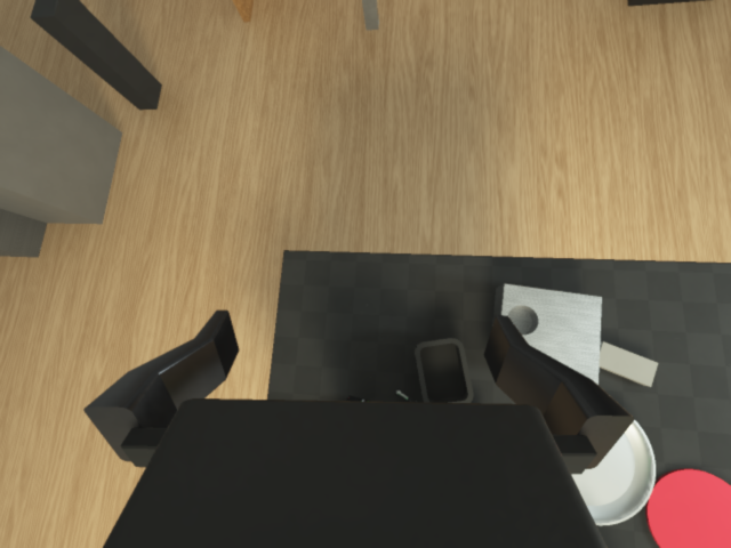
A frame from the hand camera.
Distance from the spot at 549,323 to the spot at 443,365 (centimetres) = 13.3
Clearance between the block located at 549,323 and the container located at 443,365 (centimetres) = 3.1
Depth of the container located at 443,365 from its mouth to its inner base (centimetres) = 2.9
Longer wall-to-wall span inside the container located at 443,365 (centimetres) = 6.6
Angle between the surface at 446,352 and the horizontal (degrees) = 0
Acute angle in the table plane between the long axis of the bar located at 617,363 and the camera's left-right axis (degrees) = 23
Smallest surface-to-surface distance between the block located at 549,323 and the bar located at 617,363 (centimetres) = 1.1
